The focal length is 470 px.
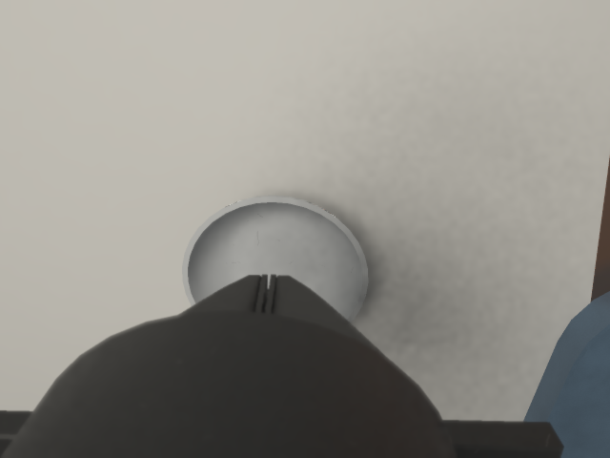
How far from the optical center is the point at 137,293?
29.1cm

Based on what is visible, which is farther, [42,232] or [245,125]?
[42,232]

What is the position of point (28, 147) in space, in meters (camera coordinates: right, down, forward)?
(-0.147, -0.043, 0.247)

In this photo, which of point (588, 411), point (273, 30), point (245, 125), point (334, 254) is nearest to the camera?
point (273, 30)

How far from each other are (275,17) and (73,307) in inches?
8.44

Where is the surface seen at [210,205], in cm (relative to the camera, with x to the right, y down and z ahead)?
(-5.3, -1.3, 26.2)

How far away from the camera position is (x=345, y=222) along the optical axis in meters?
0.267

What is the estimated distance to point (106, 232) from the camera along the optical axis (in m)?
0.271

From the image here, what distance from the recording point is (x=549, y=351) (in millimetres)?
309

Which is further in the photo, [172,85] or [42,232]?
[42,232]

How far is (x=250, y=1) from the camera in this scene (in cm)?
21.4

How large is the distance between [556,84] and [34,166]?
272 millimetres

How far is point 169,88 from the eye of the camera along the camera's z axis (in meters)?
0.233

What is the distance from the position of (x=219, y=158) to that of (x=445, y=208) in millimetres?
127

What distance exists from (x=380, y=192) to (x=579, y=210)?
11.0 centimetres

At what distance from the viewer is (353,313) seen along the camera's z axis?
0.259 meters

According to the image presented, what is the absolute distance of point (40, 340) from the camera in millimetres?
309
